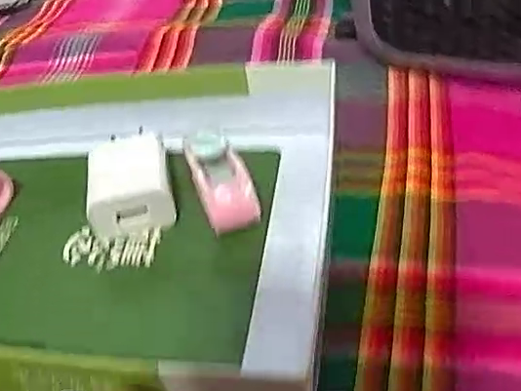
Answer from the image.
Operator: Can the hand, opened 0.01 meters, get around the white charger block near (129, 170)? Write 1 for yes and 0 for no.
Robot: 0
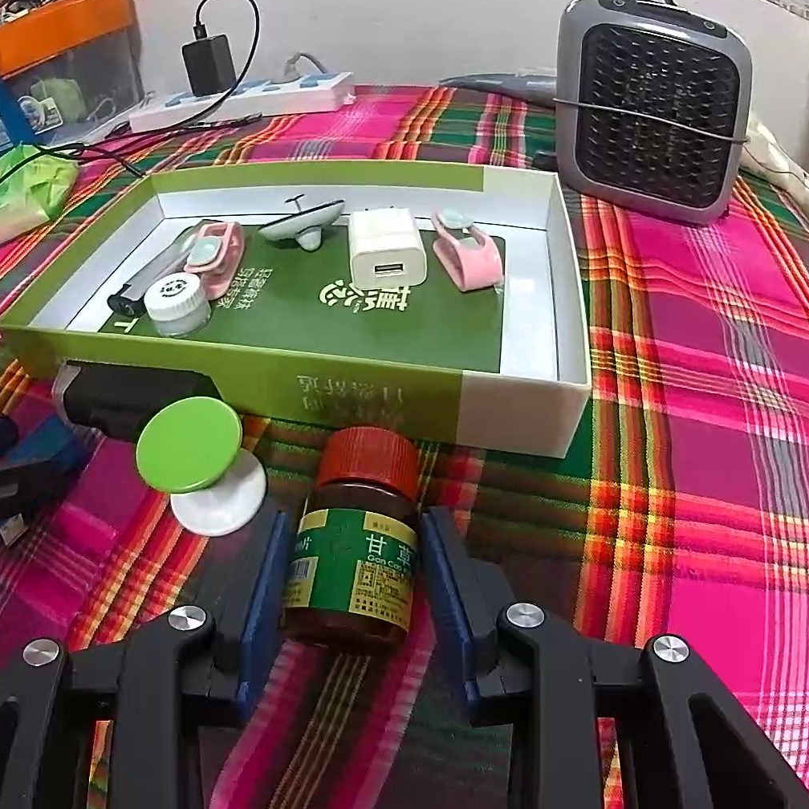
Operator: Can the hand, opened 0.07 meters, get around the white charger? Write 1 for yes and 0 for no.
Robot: 1
